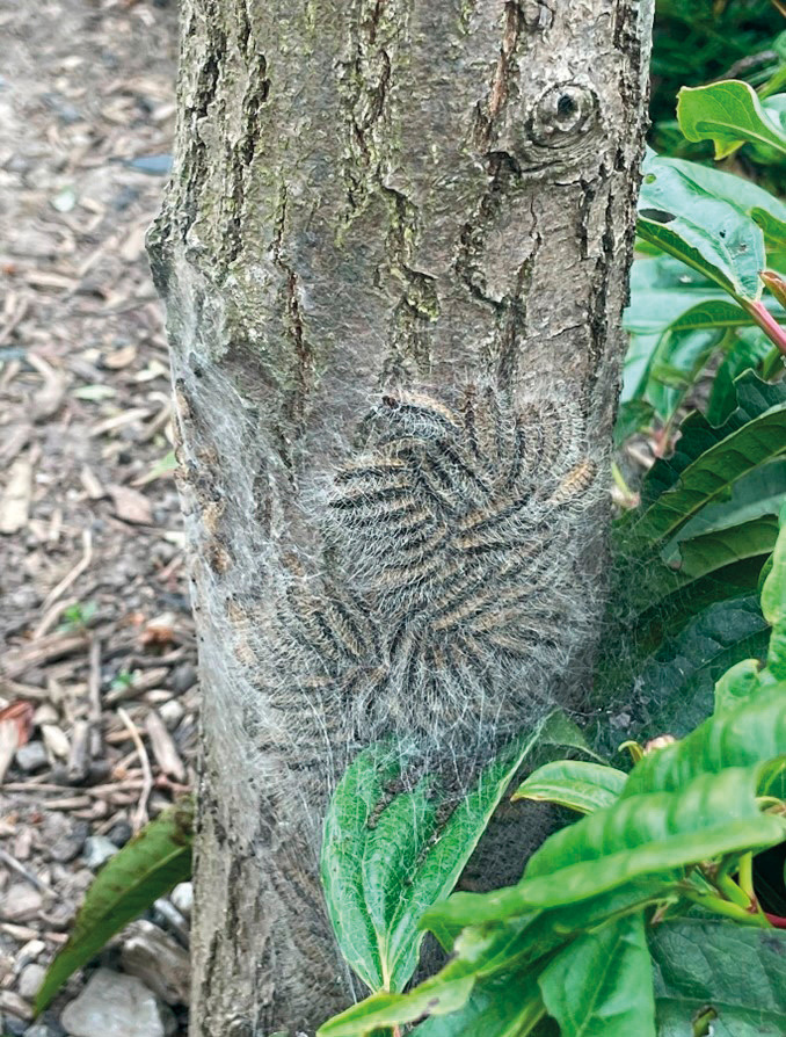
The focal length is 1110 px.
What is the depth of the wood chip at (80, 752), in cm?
64.9
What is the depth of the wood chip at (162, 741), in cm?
65.5
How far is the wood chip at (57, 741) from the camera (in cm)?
65.8
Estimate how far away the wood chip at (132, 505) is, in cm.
81.8
